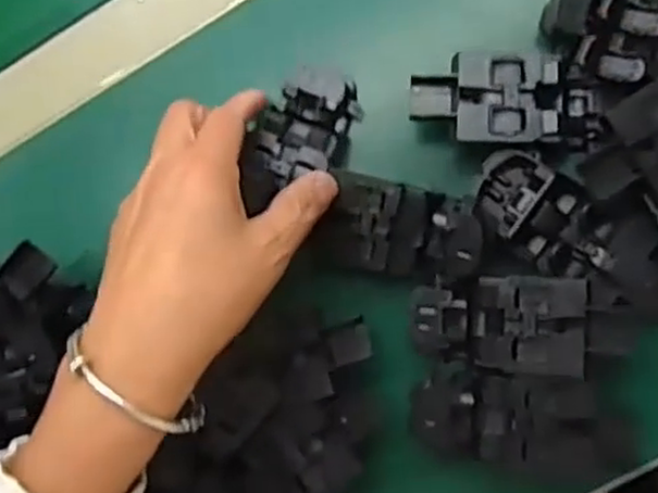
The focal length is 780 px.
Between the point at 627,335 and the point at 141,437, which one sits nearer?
the point at 141,437

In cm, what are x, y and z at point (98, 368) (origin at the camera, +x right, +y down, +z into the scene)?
(-8.8, 4.7, 29.5)

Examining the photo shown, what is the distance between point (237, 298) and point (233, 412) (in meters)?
0.08

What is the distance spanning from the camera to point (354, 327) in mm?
369

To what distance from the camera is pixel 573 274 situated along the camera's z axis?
373 mm

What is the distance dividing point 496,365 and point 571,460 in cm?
5.2

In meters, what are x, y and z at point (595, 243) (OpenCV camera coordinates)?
(0.125, -0.001, 0.369)

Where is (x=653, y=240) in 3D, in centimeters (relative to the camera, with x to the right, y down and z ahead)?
(14.9, -0.3, 36.0)

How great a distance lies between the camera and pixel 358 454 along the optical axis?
1.206ft

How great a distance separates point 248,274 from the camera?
315 mm

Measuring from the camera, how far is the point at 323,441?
1.217ft

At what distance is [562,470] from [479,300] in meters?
0.08

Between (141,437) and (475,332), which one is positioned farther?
(475,332)

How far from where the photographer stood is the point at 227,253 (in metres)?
0.31

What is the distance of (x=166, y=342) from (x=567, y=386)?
7.05 inches

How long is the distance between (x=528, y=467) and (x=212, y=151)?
0.20 m

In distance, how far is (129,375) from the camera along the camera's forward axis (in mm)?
291

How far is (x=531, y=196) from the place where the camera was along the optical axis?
36.7cm

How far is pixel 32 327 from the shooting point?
375 mm

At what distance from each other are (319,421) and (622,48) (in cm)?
22.1

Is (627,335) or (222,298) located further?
(627,335)
